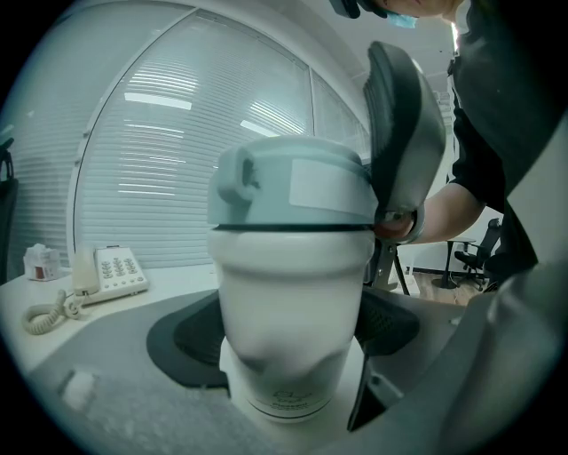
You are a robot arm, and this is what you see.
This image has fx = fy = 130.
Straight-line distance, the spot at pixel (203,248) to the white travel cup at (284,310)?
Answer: 0.503 m
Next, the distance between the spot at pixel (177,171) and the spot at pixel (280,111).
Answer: 0.633 m
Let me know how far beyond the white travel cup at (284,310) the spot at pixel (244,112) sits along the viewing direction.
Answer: 0.455 m
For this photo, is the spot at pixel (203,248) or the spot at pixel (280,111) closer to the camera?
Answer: the spot at pixel (203,248)
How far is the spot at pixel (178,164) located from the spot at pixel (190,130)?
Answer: 0.147 m
